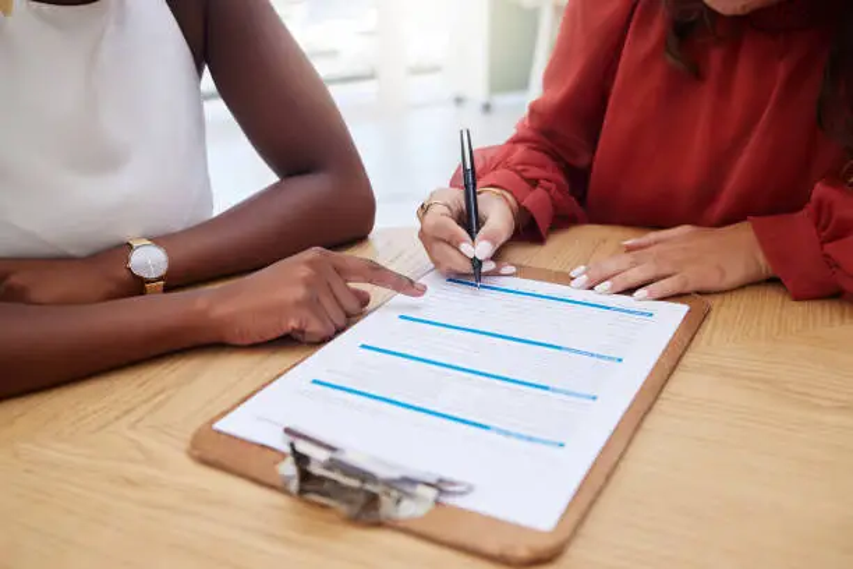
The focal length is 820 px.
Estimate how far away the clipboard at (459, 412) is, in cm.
54.2
